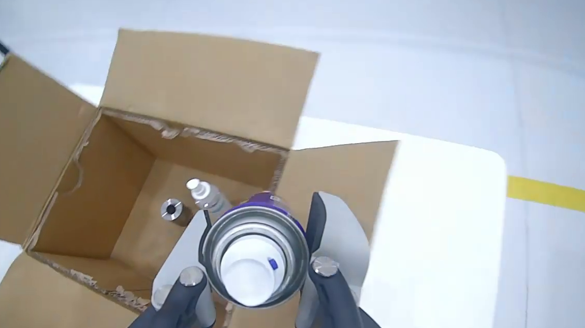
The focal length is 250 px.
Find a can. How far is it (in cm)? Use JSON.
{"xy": [257, 259], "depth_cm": 8.5}
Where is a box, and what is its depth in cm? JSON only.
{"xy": [35, 146], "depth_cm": 32.7}
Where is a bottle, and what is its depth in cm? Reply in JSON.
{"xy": [207, 196], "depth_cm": 36.8}
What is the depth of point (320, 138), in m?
0.474
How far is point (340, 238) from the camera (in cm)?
9.6
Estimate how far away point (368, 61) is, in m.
1.249
